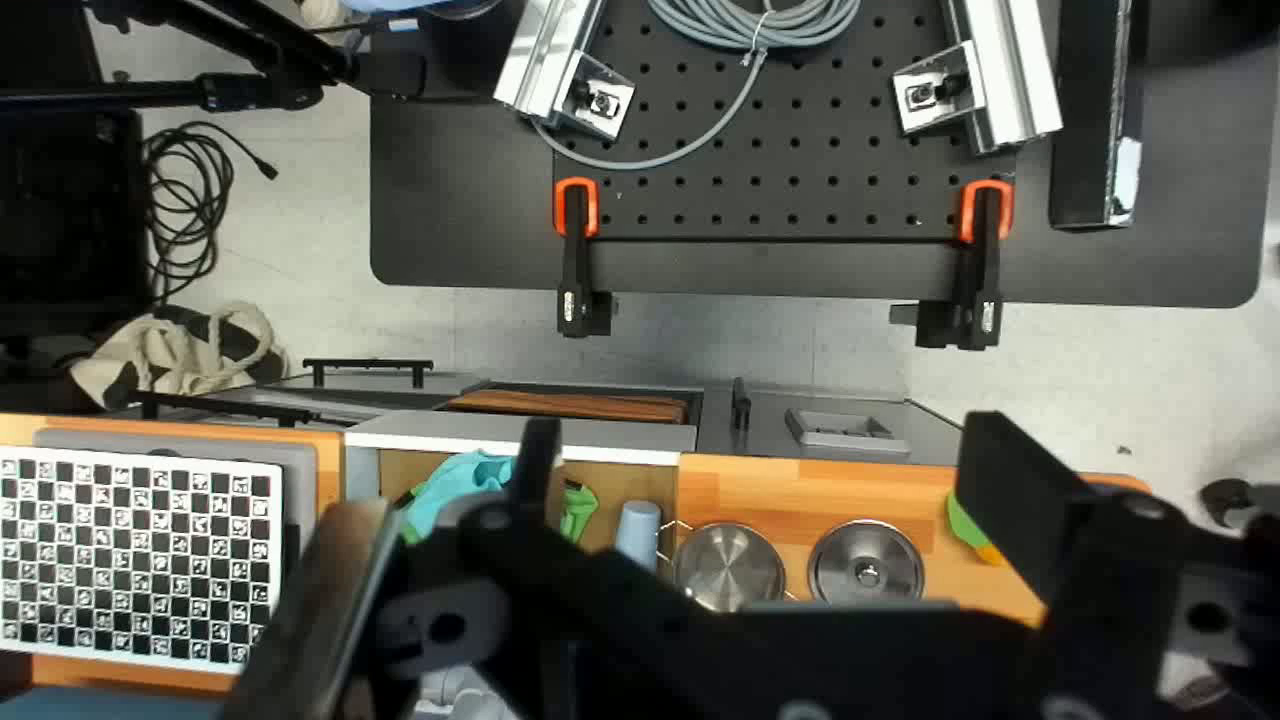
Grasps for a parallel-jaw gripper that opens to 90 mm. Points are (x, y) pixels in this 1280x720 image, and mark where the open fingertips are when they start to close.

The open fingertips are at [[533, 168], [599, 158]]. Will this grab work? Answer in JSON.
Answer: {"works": false, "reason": "misses"}

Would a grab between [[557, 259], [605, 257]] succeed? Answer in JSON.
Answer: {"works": true}

